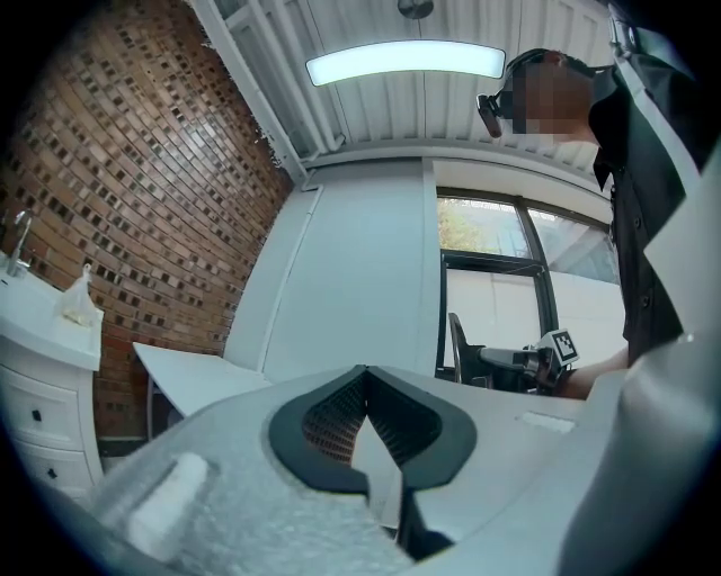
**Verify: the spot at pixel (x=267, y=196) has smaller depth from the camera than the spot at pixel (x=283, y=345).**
no

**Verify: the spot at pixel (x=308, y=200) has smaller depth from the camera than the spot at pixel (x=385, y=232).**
no

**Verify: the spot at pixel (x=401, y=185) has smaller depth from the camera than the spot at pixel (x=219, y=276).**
no

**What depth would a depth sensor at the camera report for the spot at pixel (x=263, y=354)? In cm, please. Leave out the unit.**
90.6

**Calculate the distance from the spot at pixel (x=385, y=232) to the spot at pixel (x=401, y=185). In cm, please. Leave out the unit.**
52.8

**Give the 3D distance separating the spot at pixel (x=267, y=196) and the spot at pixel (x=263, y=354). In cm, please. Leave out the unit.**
126.4

